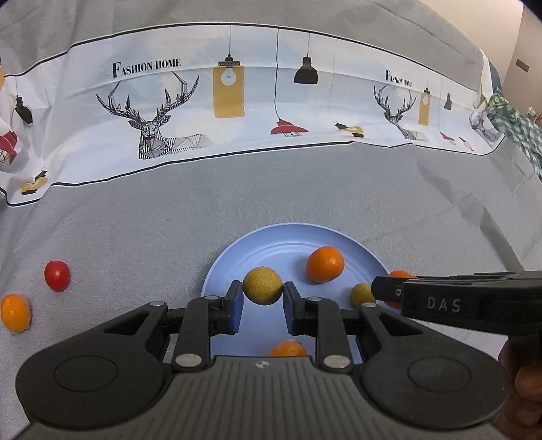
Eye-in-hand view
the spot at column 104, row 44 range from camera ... 27.6 centimetres
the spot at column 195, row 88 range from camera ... 41.4 centimetres
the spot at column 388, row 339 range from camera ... 6.6 centimetres
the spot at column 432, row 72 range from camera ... 56.1 centimetres
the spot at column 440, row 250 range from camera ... 31.9 centimetres
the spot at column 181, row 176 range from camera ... 33.9 centimetres
